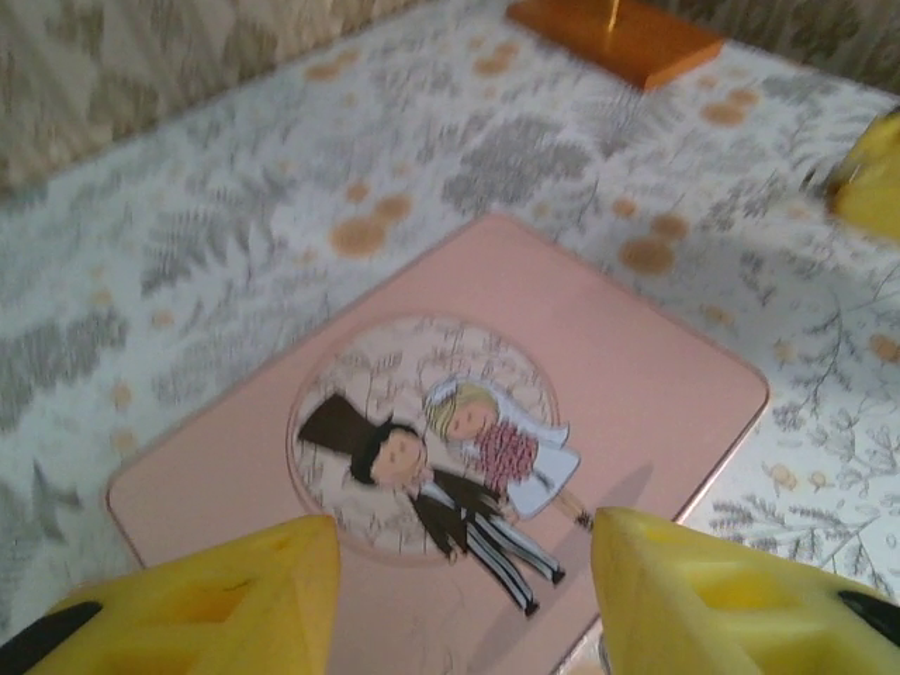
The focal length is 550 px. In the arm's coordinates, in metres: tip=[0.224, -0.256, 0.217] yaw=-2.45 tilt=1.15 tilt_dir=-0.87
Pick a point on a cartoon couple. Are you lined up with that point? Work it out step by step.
Cartoon couple: at (506, 457)
Where the gripper would land if it went straight down: (474, 660)
Gap right in the image: about 0.015 m
Gap up in the image: about 0.073 m
Image right, in the arm's axes = (cos(yaw), sin(yaw)) = (cos(-2.45), sin(-2.45)) = (-0.770, -0.638)
Image up, in the arm's axes = (-sin(yaw), cos(yaw)) = (0.638, -0.770)
Move = gap right * image right + gap up * image up = 0.015 * (-0.770, -0.638) + 0.073 * (0.638, -0.770) = (0.035, -0.066) m
New position = tip + move = (0.224, -0.256) + (0.035, -0.066) = (0.259, -0.322) m
Length of the move = sqrt(0.035^2 + (-0.066)^2) = 0.075 m
Lined up (within 0.02 m)? 0.075 >= 0.02, so no
